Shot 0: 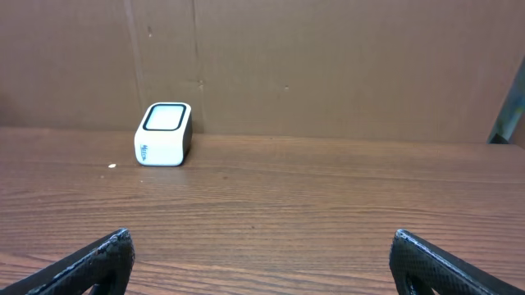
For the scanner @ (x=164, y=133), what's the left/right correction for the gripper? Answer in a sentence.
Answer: The side-to-side move that centers the gripper on the scanner @ (x=164, y=133) is 17.8 cm to the left.
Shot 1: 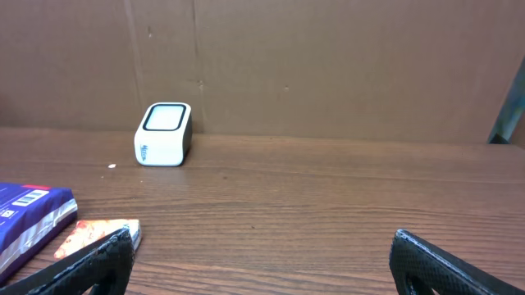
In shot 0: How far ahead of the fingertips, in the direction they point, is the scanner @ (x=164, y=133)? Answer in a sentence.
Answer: Measured along the approach axis, the fingertips are short of the scanner @ (x=164, y=133) by 38.1 cm.
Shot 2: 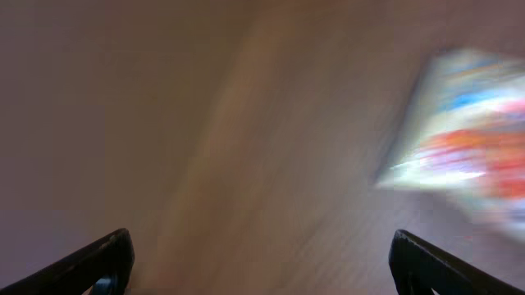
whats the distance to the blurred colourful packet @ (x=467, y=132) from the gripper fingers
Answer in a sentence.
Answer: The Euclidean distance from the gripper fingertips to the blurred colourful packet @ (x=467, y=132) is 23.6 cm.
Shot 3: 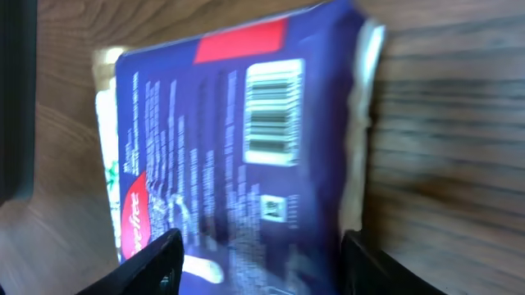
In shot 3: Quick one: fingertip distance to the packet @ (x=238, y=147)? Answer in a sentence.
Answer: The separation between the fingertips and the packet @ (x=238, y=147) measures 3.5 cm.
